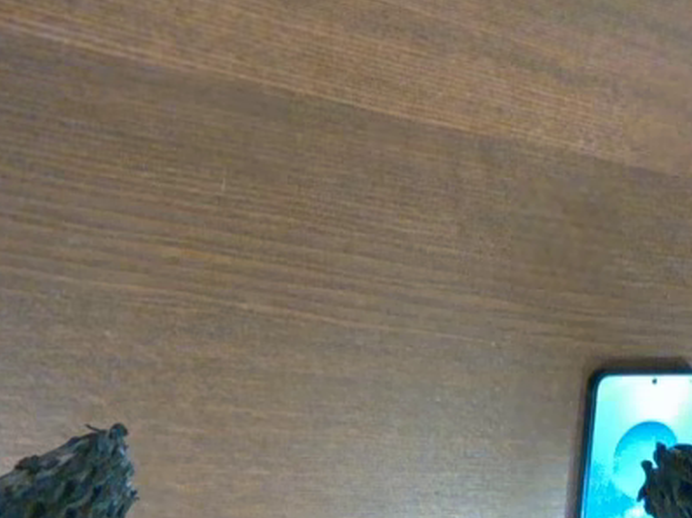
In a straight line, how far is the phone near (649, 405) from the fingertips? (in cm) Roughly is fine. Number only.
27
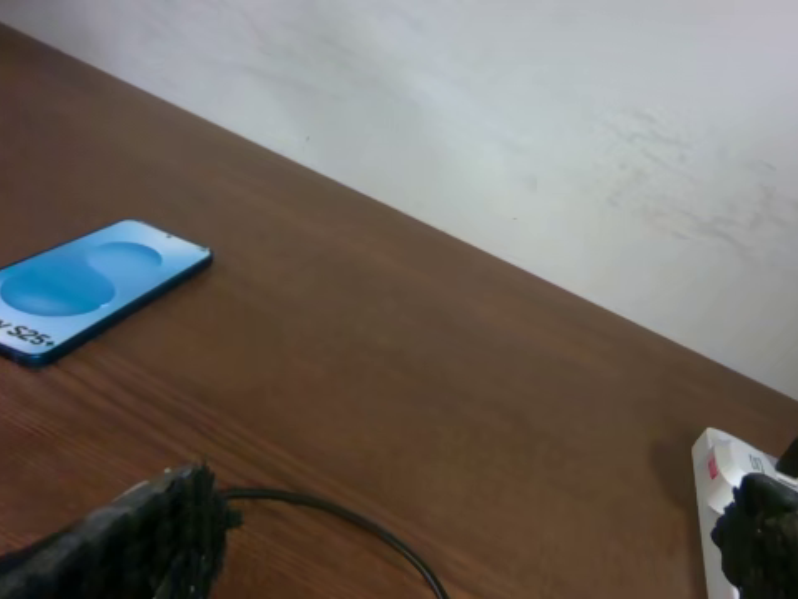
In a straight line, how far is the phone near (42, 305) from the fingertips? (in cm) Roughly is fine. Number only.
34
